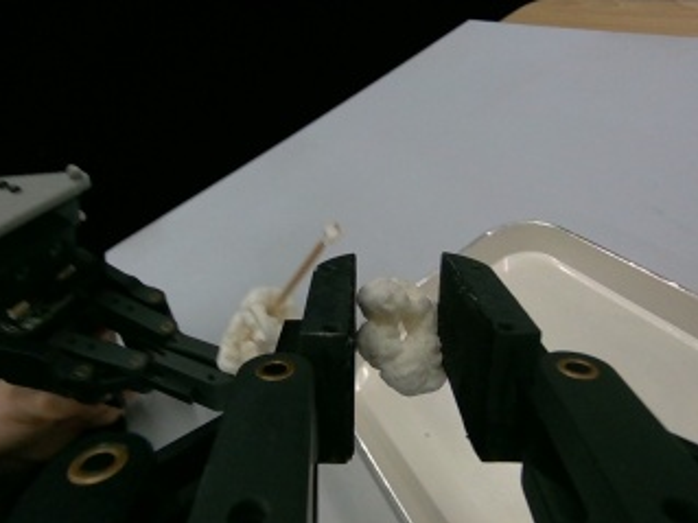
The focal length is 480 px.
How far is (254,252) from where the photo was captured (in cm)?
39.8

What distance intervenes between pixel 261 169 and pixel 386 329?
45.1cm

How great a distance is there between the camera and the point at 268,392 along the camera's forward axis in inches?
2.53

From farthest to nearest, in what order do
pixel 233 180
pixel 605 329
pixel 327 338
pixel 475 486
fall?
1. pixel 233 180
2. pixel 605 329
3. pixel 475 486
4. pixel 327 338

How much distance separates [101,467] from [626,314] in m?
0.227

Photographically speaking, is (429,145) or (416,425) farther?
(429,145)

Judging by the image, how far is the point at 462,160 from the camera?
0.369 metres

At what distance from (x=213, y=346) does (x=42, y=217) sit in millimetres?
95

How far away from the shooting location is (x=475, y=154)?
0.368 metres

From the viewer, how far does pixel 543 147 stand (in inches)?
13.31

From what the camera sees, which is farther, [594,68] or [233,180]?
[233,180]

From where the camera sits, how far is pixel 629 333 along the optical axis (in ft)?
0.692

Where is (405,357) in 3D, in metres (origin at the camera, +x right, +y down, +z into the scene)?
(0.010, 0.018, 0.087)

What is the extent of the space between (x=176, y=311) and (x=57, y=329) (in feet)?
0.524

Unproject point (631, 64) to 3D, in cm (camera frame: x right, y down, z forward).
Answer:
(22.3, -15.5, 36.8)

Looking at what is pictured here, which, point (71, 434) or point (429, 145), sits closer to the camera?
point (71, 434)

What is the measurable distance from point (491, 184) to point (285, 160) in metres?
0.245

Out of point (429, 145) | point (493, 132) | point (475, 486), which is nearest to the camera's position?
point (475, 486)

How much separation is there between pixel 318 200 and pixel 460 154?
0.127 metres

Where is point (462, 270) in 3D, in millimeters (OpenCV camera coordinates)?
(22, 2, 92)

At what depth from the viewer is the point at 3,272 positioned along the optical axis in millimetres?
195

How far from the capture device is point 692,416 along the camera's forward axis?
177 millimetres

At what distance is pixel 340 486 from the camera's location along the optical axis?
0.720 ft
